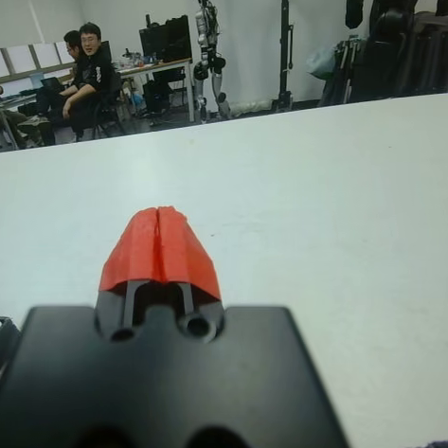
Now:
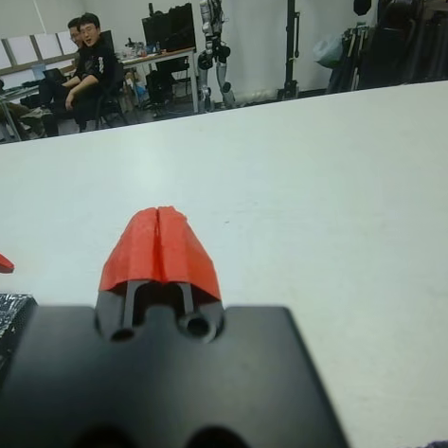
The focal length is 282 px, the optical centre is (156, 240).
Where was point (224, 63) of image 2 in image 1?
[219, 74]
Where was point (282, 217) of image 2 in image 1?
[270, 229]
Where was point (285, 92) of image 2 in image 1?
[279, 102]
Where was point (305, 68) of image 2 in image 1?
[299, 79]
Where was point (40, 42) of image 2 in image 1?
[38, 51]
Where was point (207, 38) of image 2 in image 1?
[203, 49]
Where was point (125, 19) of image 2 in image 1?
[124, 30]
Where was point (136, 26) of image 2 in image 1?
[135, 37]
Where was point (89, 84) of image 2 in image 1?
[86, 93]
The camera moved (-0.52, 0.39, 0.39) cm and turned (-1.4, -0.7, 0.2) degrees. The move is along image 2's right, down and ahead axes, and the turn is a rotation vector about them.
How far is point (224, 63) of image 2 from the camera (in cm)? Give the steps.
In image 1: (219, 74)
Lens distortion: small
Without the rotation = (219, 74) rotated by (1.4, 0.7, -0.2) degrees = (223, 64)
Disparity in x = 223 - 224 = -1 px, too small to triangulate
Depth: about 259.3 cm
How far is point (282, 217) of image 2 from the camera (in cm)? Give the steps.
In image 1: (270, 229)
Lens distortion: small
Without the rotation = (270, 229) rotated by (1.4, 0.7, -0.2) degrees = (274, 222)
Disparity in x = 274 - 282 = -8 px, too small to triangulate
Depth: about 24.5 cm
